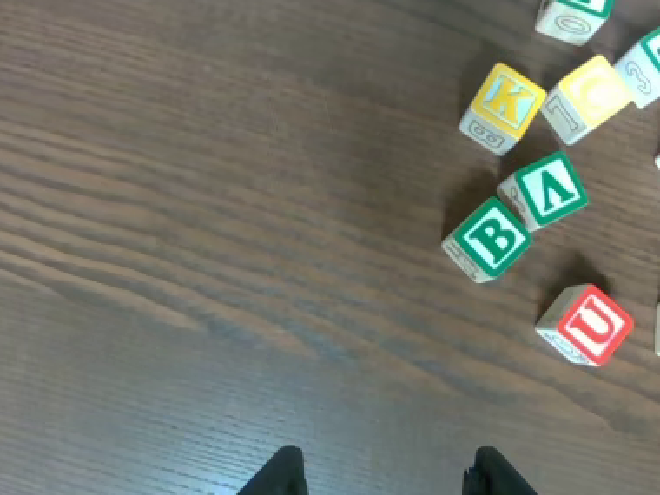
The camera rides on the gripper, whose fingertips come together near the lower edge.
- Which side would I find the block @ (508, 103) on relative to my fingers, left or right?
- Right, no doubt.
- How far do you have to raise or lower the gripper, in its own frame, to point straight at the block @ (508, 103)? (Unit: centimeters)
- The block @ (508, 103) is 2.8 centimetres up.
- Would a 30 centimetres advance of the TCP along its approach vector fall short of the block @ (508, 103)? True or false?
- false
